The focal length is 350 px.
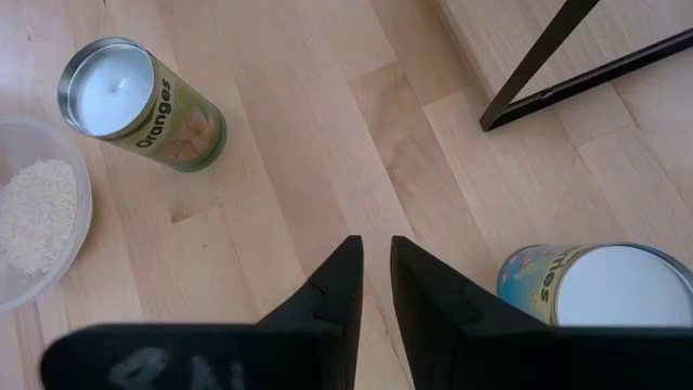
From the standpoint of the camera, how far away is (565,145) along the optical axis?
270 mm

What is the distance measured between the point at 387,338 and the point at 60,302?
28.6cm

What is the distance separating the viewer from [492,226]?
0.877ft

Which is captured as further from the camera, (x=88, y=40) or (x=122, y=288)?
(x=88, y=40)

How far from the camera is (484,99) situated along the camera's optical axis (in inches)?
11.19

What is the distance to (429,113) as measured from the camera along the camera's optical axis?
0.29 m

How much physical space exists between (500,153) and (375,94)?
0.11 meters

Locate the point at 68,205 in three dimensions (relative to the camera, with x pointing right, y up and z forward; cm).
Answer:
(-24.4, -0.8, 30.4)

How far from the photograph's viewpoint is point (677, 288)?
0.16 metres

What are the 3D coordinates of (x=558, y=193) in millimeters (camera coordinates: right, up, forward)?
(160, 2, 265)

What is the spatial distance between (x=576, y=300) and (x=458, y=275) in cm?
12.9

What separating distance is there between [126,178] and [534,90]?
342 mm

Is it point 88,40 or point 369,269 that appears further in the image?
point 88,40

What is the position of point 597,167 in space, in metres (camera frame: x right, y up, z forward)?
(0.190, 0.022, 0.264)

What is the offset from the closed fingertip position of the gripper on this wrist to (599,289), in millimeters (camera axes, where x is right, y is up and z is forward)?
(109, -26, 56)

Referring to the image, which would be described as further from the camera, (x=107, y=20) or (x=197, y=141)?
(x=107, y=20)

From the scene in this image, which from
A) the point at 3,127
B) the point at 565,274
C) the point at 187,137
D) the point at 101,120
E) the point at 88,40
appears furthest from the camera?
the point at 88,40

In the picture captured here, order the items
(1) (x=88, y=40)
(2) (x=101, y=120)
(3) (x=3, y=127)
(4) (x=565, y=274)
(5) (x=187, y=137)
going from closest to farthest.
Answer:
(4) (x=565, y=274)
(2) (x=101, y=120)
(5) (x=187, y=137)
(3) (x=3, y=127)
(1) (x=88, y=40)

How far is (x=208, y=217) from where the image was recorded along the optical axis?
0.30 metres

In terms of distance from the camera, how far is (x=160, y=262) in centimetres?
29.9

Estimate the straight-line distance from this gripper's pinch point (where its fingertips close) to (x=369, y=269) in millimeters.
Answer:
170

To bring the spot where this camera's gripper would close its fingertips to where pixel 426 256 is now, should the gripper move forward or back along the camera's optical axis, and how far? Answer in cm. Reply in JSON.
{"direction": "back", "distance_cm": 2.1}

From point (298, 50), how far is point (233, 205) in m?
0.15

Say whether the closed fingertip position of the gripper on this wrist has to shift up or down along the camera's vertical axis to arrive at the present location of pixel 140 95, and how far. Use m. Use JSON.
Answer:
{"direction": "up", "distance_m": 0.081}

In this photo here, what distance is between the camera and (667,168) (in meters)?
0.26

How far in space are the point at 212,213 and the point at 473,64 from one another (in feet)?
0.78

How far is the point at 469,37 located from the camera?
249 millimetres
